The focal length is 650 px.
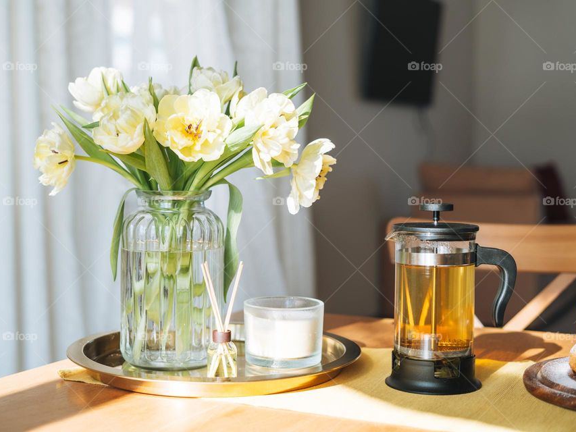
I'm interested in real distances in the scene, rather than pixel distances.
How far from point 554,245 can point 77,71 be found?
4.12 feet

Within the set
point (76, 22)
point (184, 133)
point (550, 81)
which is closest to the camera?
point (184, 133)

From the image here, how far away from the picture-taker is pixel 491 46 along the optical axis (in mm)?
2343

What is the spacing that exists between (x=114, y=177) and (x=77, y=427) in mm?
1192

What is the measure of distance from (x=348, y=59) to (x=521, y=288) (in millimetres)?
1090

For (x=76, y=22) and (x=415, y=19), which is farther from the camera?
(x=415, y=19)

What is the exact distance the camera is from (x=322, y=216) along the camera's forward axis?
267 centimetres

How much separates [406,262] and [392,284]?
1.71 metres

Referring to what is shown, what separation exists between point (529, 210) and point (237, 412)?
180cm

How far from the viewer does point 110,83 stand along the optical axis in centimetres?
90

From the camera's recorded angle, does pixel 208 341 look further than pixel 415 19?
No

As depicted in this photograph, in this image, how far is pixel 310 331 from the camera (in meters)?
0.87

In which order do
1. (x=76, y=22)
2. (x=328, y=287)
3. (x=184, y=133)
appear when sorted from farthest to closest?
(x=328, y=287) → (x=76, y=22) → (x=184, y=133)

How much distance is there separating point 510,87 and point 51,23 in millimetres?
1560

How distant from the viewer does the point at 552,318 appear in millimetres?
2254

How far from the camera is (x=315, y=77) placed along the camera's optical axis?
8.66ft

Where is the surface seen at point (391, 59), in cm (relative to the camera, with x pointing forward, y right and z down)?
(252, 40, -60)

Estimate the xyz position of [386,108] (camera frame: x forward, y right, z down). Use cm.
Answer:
(254, 38, -42)

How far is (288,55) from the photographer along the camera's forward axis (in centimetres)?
251

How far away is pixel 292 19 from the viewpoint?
8.27 ft

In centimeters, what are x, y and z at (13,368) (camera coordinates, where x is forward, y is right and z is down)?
(152, -65, 36)

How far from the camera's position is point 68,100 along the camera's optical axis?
1640 mm
